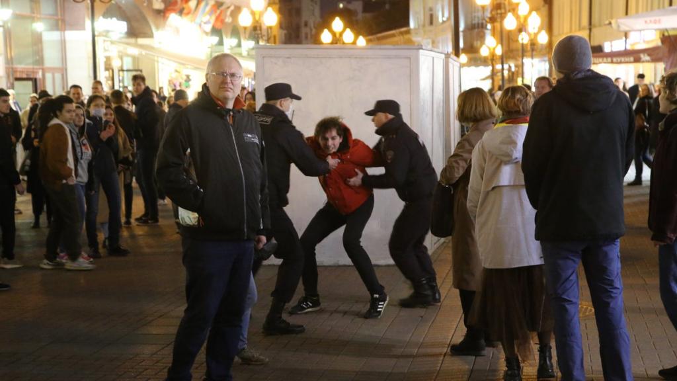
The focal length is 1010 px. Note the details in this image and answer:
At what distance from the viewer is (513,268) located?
605 cm

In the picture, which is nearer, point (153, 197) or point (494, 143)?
point (494, 143)

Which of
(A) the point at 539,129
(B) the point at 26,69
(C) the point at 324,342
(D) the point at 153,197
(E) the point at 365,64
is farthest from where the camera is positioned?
(B) the point at 26,69

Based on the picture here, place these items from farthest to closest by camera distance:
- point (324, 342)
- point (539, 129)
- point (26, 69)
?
point (26, 69)
point (324, 342)
point (539, 129)

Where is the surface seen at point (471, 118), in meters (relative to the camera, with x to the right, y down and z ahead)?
(0.93, -0.50, 7.05)

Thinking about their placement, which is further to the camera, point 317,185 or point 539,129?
point 317,185

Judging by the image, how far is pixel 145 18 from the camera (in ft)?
131

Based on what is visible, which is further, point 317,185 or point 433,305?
point 317,185

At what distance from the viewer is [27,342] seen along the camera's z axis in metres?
7.41

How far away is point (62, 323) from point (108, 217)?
3.89 meters

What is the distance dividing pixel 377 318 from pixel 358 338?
72 centimetres

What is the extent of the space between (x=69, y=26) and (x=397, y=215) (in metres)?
28.0

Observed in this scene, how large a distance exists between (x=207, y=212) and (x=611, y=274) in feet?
7.06

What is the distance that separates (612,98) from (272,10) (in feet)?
62.3

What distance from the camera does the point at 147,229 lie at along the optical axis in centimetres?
1414

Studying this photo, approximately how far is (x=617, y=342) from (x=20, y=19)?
32.3m

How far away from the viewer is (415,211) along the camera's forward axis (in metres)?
8.55

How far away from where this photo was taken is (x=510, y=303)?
6.04 meters

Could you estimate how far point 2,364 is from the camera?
676 cm

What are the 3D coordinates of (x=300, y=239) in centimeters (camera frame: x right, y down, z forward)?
(-31, 40, 812)

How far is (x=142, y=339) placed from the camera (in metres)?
7.43

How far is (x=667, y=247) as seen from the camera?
6273 millimetres

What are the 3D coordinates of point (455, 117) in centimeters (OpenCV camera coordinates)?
(153, -95, 1323)
